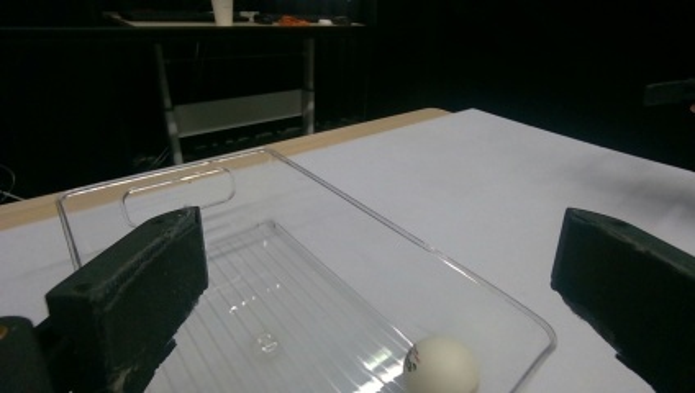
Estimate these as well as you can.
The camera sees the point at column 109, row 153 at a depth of 129.4 centimetres.
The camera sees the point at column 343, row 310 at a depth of 26.4 centimetres.
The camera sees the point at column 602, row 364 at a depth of 23.8 centimetres.
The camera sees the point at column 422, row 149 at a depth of 54.3 centimetres.
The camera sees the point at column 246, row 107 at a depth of 190.0 centimetres.
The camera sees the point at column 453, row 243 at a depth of 34.5 centimetres.
